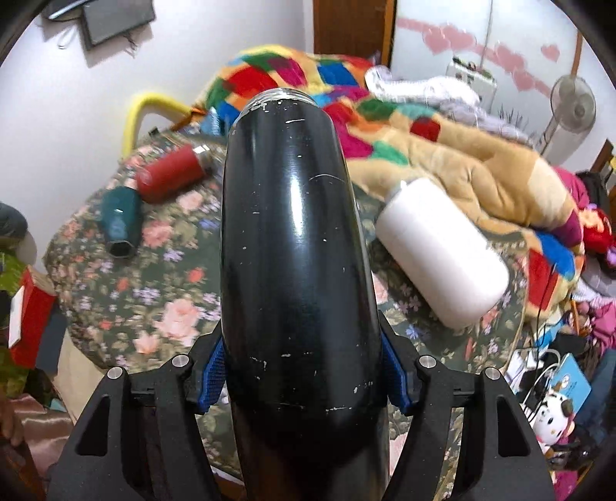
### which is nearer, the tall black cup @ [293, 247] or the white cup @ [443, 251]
tall black cup

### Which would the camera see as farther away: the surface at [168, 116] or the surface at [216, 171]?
surface at [168, 116]

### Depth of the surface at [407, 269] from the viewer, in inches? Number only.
8

